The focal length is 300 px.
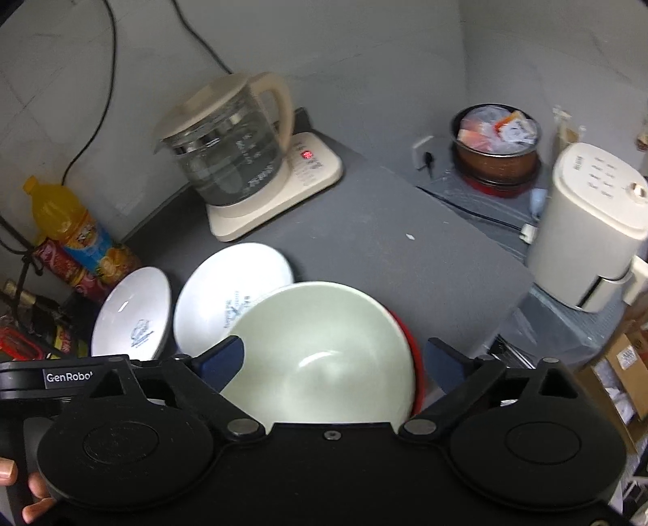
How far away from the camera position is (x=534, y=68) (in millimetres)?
485

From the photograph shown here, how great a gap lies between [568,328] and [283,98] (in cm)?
64.7

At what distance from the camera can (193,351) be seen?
1.052 feet

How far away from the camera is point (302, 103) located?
0.524 metres

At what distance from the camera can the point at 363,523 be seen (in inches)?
1.28

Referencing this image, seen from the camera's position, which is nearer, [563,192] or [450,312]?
[450,312]

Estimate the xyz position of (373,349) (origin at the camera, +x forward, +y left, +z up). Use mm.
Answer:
(220, -32, -63)

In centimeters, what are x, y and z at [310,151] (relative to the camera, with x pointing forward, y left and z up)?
(46.0, 3.3, 18.6)

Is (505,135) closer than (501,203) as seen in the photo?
Yes

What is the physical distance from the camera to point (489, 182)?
597 millimetres

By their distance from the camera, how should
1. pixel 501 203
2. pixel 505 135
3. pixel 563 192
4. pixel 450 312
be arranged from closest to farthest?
1. pixel 450 312
2. pixel 563 192
3. pixel 505 135
4. pixel 501 203

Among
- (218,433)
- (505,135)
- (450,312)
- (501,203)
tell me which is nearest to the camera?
(218,433)

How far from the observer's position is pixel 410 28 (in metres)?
0.510

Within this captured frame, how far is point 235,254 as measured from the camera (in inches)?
14.86

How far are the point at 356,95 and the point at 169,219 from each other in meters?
0.463

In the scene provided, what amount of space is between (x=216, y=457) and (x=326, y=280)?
0.303 m

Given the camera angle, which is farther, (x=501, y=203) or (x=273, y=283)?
(x=501, y=203)

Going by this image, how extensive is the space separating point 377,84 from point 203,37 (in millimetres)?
391

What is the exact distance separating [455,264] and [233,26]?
495 millimetres

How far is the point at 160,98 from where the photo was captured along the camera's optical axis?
372mm

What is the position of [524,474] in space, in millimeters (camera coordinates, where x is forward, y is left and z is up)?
(35, -35, -37)

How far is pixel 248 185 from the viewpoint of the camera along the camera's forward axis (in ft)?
1.251

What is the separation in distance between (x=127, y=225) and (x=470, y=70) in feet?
3.125
